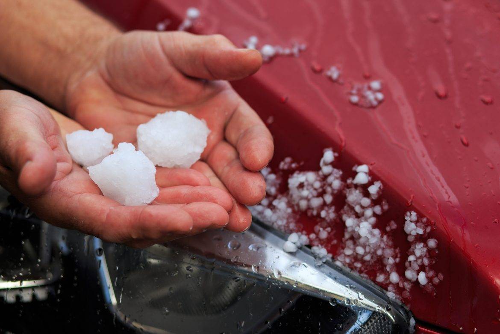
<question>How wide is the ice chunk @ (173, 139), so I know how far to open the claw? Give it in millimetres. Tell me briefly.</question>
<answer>About 48 millimetres across.</answer>
